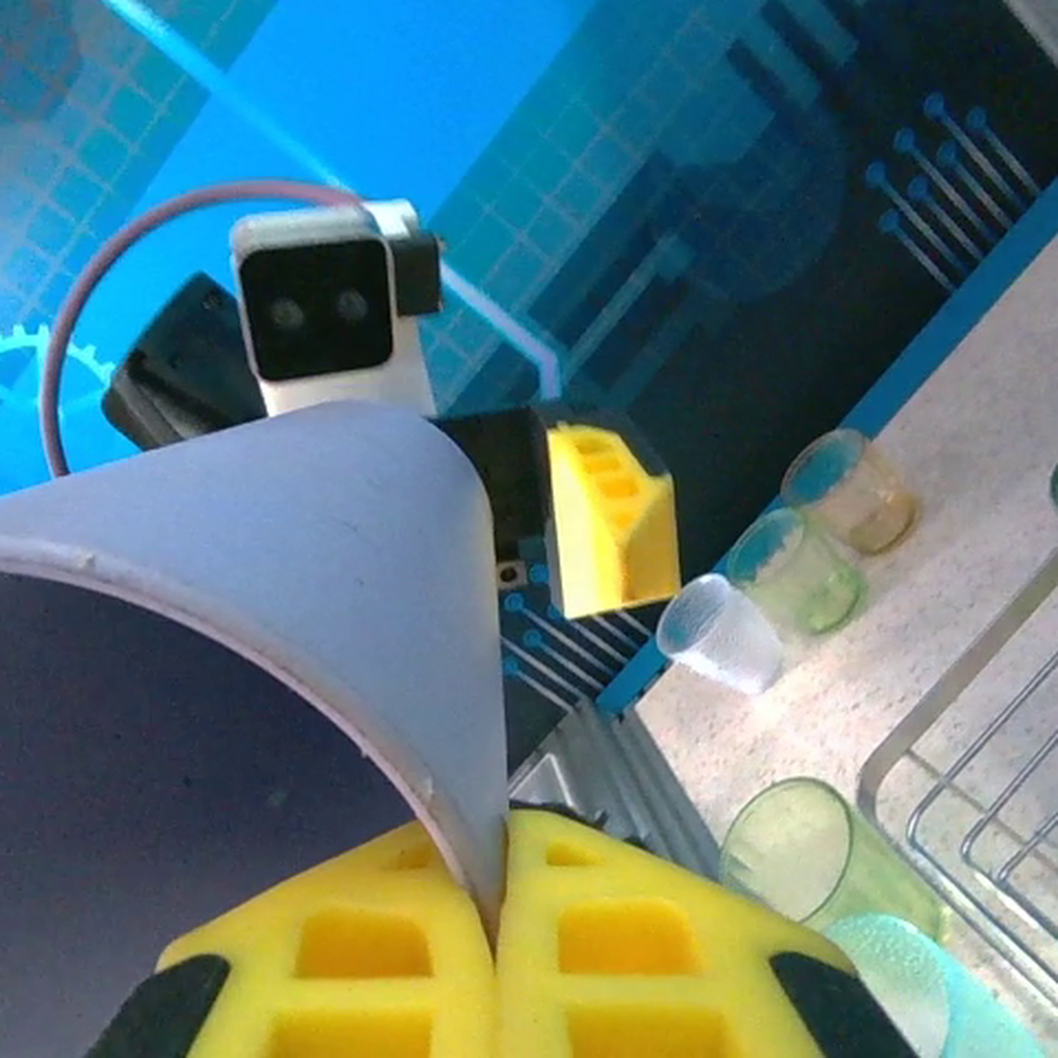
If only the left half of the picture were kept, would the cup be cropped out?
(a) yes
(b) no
a
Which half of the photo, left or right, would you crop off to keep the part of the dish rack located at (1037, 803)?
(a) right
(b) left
b
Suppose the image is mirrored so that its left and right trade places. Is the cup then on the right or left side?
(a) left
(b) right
a
